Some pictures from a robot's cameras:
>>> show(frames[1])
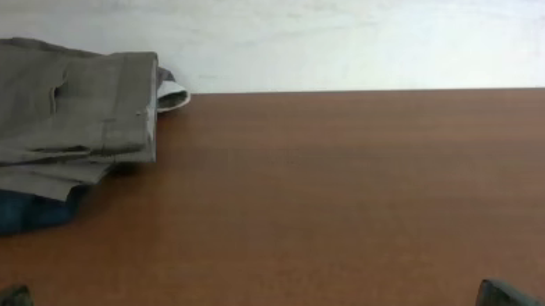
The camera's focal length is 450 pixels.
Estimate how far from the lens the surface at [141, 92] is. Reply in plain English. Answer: The surface at [141, 92] is at a depth of 470 millimeters.
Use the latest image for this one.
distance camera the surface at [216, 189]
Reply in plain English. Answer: Judging by eye, the surface at [216, 189] is 436 millimeters from the camera.
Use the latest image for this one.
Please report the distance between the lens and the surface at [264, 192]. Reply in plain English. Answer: The distance between the lens and the surface at [264, 192] is 432 millimeters.
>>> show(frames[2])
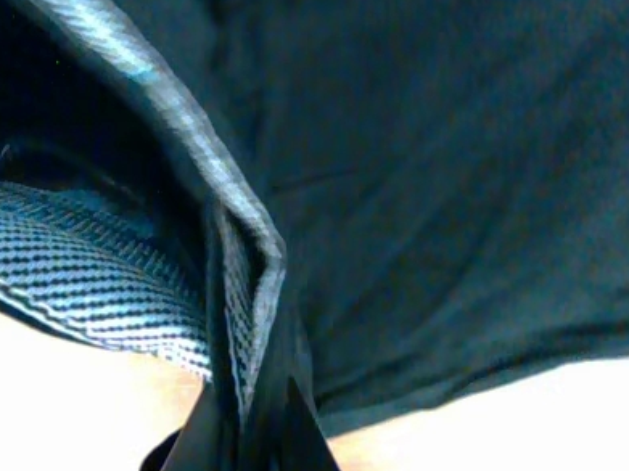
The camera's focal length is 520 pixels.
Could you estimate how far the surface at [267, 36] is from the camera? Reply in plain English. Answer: The estimated depth of the surface at [267, 36] from the camera is 297 millimeters.
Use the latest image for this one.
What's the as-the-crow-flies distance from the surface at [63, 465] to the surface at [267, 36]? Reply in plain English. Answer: Measured point to point, the surface at [63, 465] and the surface at [267, 36] are 305 millimeters apart.
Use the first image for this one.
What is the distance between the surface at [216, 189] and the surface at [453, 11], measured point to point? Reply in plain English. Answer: The 3D distance between the surface at [216, 189] and the surface at [453, 11] comes to 398 millimeters.
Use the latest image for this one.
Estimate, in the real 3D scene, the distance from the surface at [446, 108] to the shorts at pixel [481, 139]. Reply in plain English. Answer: Going straight from the surface at [446, 108] to the shorts at pixel [481, 139] covers 28 millimeters.
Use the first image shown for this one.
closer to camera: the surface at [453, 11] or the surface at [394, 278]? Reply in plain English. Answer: From the camera's viewpoint, the closer of the surface at [453, 11] and the surface at [394, 278] is the surface at [394, 278].
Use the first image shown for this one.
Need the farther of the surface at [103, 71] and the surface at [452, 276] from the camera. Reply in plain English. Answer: From the camera's viewpoint, the farther of the surface at [103, 71] and the surface at [452, 276] is the surface at [103, 71].
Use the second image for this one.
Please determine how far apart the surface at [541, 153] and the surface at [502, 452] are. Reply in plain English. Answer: distance from the surface at [541, 153] to the surface at [502, 452] is roughly 187 millimeters
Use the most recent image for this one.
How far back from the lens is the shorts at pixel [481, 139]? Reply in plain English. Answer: In camera coordinates, the shorts at pixel [481, 139] have a depth of 317 millimeters.
